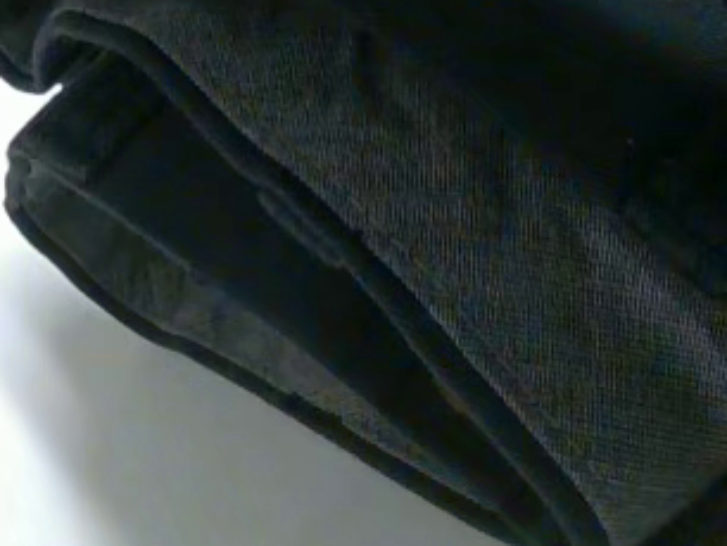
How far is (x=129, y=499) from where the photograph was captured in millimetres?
250

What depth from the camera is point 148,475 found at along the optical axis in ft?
0.833

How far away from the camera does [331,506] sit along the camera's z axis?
9.53 inches

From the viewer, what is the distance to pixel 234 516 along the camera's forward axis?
244 millimetres
